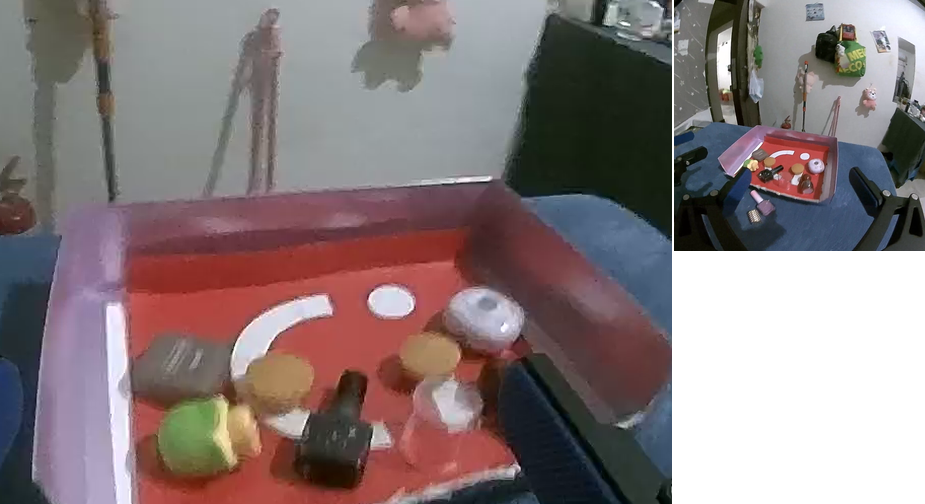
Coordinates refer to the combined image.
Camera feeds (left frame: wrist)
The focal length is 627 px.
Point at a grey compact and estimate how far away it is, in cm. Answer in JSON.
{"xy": [181, 362], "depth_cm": 34.0}
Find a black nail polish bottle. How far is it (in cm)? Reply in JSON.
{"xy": [336, 436], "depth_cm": 28.8}
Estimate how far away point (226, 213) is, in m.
0.419
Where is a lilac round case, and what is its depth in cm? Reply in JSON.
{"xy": [483, 317], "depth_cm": 37.0}
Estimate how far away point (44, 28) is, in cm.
131.2
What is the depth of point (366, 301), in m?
0.424
